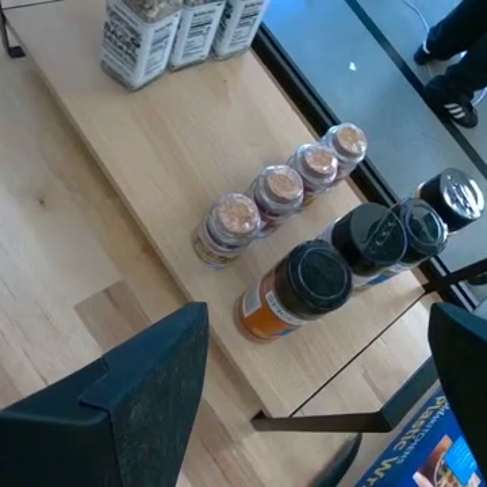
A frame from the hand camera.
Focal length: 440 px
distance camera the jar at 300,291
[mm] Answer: 248
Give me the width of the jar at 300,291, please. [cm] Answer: 4.0
